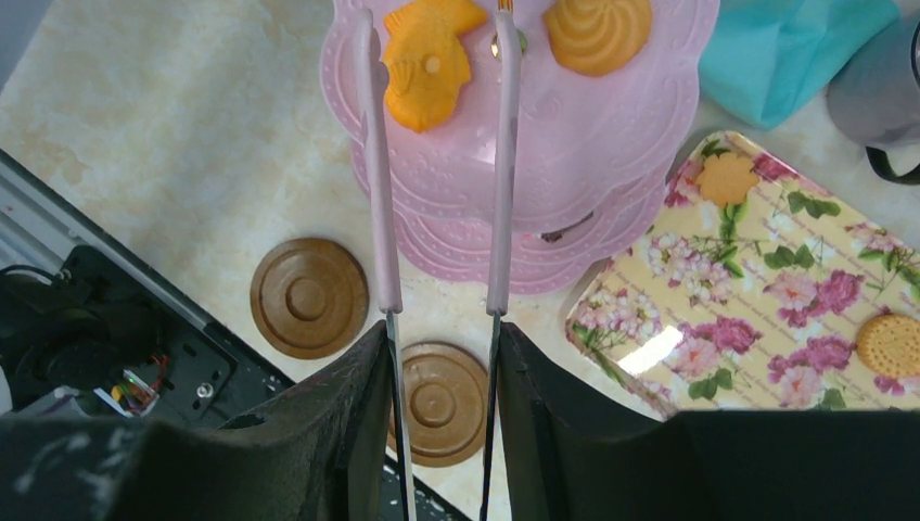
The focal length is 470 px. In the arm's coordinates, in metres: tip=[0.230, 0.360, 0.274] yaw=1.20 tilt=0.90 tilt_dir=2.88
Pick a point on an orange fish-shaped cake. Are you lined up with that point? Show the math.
Orange fish-shaped cake: at (426, 60)
Spot straight below the gripper: (492, 294)
Offset right in the picture: about -0.015 m
Offset up in the picture: about 0.102 m
Picture right, in the arm's axes = (cos(yaw), sin(yaw)) = (cos(1.20), sin(1.20)) = (0.362, 0.932)
Picture up, in the arm's axes = (-sin(yaw), cos(yaw)) = (-0.932, 0.362)
Move = offset right * picture right + offset up * picture up = -0.015 * (0.362, 0.932) + 0.102 * (-0.932, 0.362) = (-0.100, 0.023) m
Target = tip + move = (0.230, 0.360) + (-0.100, 0.023) = (0.130, 0.383) m
Distance to move = sqrt((-0.100)^2 + 0.023^2) = 0.103 m
Lined up (within 0.02 m)? 0.103 >= 0.02, so no
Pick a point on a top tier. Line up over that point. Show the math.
Top tier: at (604, 125)
Spot straight below the gripper: (492, 294)
Offset right in the picture: about 0.056 m
Offset up in the picture: about 0.079 m
Picture right, in the arm's axes = (cos(yaw), sin(yaw)) = (cos(1.20), sin(1.20)) = (0.362, 0.932)
Picture up, in the arm's axes = (-sin(yaw), cos(yaw)) = (-0.932, 0.362)
Move = offset right * picture right + offset up * picture up = 0.056 * (0.362, 0.932) + 0.079 * (-0.932, 0.362) = (-0.053, 0.081) m
Target = tip + move = (0.230, 0.360) + (-0.053, 0.081) = (0.177, 0.441) m
Distance to move = sqrt((-0.053)^2 + 0.081^2) = 0.097 m
Lined up before the move (within 0.02 m)? 0.097 >= 0.02, so no
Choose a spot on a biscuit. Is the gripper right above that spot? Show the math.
Biscuit: at (890, 333)
Spot straight below the gripper: (492, 294)
Offset right in the picture: about 0.301 m
Offset up in the picture: about -0.024 m
Picture right, in the arm's axes = (cos(yaw), sin(yaw)) = (cos(1.20), sin(1.20)) = (0.362, 0.932)
Picture up, in the arm's axes = (-sin(yaw), cos(yaw)) = (-0.932, 0.362)
Move = offset right * picture right + offset up * picture up = 0.301 * (0.362, 0.932) + (-0.024) * (-0.932, 0.362) = (0.131, 0.272) m
Target = tip + move = (0.230, 0.360) + (0.131, 0.272) = (0.361, 0.632) m
Distance to move = sqrt(0.131^2 + 0.272^2) = 0.302 m
Lined up (within 0.02 m)? 0.302 >= 0.02, so no
